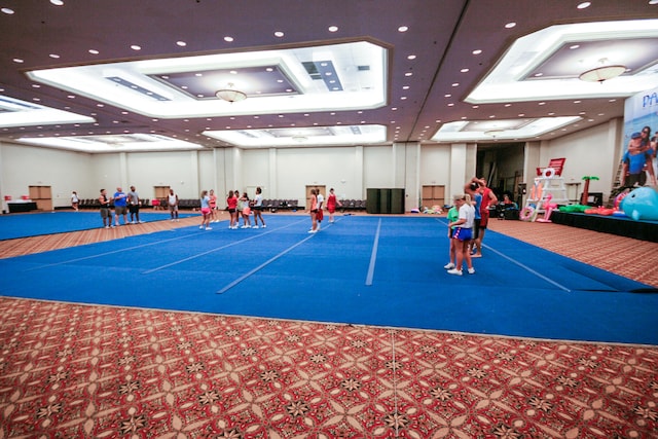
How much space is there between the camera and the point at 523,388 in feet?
7.70

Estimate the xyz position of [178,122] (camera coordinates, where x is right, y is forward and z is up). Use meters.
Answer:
(-7.97, 15.51, 5.11)

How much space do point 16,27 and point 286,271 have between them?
27.0 ft

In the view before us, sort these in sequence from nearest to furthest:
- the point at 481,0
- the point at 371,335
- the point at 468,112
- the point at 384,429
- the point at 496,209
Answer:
the point at 384,429 < the point at 371,335 < the point at 481,0 < the point at 468,112 < the point at 496,209

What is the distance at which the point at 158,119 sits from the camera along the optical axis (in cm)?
1487

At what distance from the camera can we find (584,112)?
14.0 m

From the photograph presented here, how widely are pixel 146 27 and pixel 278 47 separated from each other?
3029 millimetres

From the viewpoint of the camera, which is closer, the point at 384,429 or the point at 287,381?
the point at 384,429

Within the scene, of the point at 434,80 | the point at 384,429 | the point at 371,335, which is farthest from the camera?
the point at 434,80

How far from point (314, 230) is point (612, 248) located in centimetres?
889

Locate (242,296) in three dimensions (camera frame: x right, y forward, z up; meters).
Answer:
(-1.28, 4.34, -1.14)

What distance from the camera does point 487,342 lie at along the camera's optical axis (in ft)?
9.87

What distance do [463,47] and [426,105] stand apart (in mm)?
5203

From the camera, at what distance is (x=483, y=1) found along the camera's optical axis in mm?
5727

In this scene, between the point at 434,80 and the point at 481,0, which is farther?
the point at 434,80

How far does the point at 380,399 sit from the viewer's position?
7.32 ft

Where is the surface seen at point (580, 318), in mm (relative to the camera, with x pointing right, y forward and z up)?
(3041, 3547, -1194)

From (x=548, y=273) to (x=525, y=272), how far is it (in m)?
0.38

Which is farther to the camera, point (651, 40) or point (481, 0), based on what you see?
point (651, 40)

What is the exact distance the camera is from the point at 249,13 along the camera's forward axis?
20.3ft

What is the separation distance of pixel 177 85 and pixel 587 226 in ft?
57.3

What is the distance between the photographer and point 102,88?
12.0 metres

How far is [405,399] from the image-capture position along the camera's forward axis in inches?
87.7
